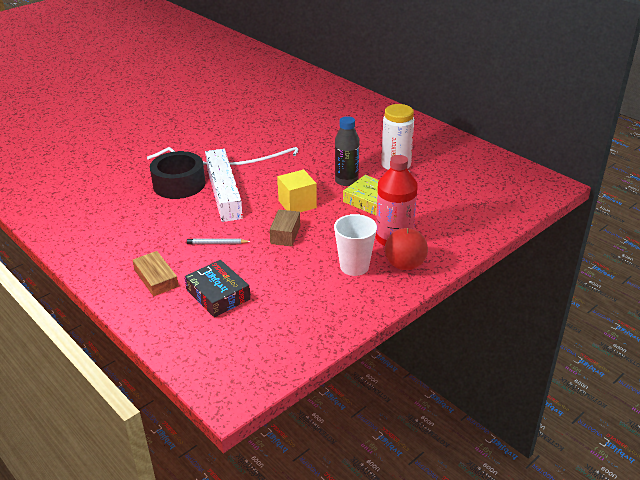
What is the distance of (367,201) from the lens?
1.413m

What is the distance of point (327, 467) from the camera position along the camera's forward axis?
1981 millimetres

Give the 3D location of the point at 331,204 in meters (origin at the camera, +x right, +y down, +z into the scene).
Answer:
(0.022, -0.069, 1.451)

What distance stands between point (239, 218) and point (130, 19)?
115.1 centimetres

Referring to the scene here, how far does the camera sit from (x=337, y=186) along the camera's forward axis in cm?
150.2

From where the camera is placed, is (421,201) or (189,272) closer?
(189,272)

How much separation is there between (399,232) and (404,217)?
0.046 m

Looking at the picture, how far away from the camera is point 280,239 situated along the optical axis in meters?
1.338

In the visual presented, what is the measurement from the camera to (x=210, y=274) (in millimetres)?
1231

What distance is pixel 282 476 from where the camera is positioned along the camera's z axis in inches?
77.15

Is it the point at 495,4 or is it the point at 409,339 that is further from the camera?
the point at 409,339

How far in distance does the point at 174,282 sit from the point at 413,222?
1.408 feet

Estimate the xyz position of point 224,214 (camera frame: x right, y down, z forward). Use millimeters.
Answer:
(-179, -48, 1397)

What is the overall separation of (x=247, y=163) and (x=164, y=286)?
1.402ft

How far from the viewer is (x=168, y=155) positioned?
1.514 metres

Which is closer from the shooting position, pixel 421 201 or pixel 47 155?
pixel 421 201

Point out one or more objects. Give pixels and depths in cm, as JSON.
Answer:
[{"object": "pen", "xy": [216, 241], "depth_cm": 134.4}]

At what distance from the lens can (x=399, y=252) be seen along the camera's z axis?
1.245 m
